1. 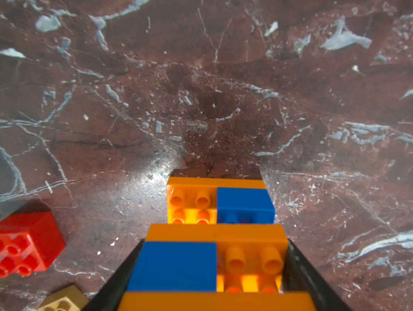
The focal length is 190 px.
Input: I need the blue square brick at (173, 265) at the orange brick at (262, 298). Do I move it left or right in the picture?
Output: right
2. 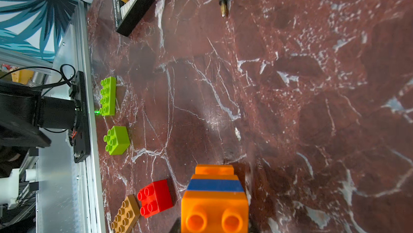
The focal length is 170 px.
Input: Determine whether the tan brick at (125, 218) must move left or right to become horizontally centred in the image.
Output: right
